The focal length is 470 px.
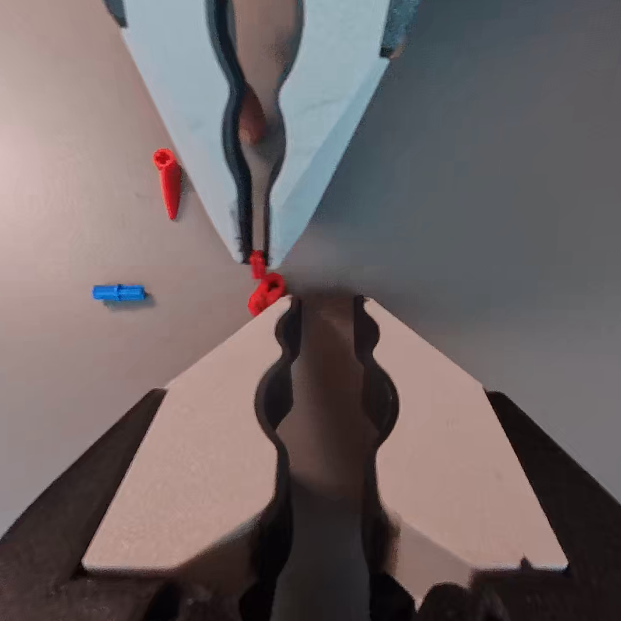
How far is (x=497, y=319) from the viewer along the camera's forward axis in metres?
0.15

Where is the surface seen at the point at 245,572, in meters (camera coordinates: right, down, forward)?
(-0.009, 0.040, 0.068)

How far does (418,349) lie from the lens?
0.11m

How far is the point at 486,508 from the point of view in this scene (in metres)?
0.07

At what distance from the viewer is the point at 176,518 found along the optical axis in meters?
0.07

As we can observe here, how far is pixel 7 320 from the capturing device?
0.526 ft

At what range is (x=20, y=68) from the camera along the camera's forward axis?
0.19m

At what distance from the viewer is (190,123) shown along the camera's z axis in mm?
123

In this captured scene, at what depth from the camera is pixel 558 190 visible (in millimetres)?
167

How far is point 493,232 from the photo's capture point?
0.16m

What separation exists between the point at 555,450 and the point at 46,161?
0.611ft

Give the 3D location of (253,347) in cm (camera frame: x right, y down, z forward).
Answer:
(-1.3, 0.9, 10.8)

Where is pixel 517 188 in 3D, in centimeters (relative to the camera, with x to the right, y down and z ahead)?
(7.5, -4.2, 16.8)
